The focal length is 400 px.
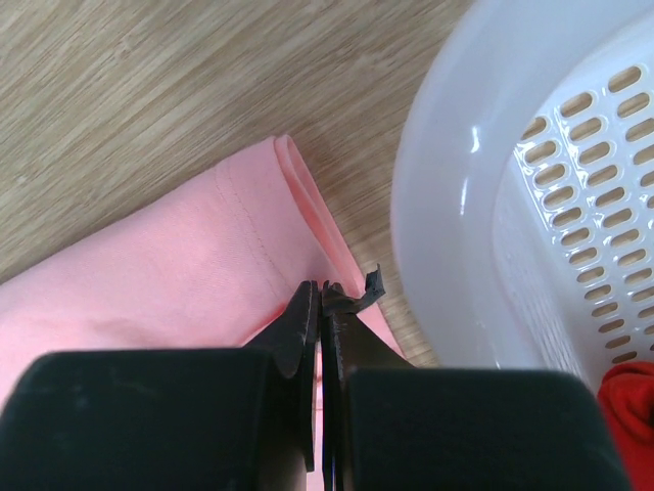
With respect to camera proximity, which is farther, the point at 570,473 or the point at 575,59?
the point at 575,59

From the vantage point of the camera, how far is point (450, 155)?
146 mm

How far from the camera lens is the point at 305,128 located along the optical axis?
6.00 inches

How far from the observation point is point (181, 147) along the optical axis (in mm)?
159

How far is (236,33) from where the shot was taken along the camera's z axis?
14.1 cm

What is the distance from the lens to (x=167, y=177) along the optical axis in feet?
0.541

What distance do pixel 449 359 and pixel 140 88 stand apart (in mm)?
171

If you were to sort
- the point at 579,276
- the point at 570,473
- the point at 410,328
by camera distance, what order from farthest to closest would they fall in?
1. the point at 410,328
2. the point at 579,276
3. the point at 570,473

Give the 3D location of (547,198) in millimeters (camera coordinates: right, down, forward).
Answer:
(83, -17, 151)

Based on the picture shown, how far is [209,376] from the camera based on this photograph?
0.109ft

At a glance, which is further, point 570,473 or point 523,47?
point 523,47

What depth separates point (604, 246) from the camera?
0.505 feet

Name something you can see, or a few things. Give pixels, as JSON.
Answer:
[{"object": "bright red t-shirt", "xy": [628, 404]}]

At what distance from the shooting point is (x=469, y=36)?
0.134 m

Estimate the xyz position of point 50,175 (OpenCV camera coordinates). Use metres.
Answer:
(-0.119, -0.030, 0.170)

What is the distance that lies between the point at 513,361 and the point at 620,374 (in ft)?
0.133

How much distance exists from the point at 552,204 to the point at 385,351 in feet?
0.344
